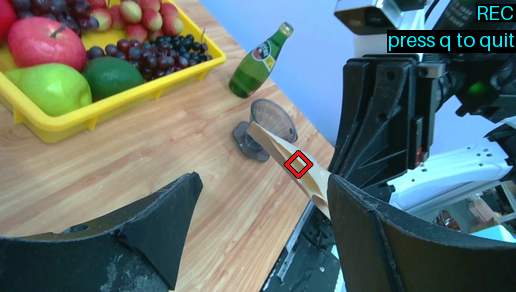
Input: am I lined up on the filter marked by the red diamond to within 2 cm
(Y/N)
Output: N
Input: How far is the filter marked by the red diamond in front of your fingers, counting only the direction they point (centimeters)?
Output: 3.9 cm
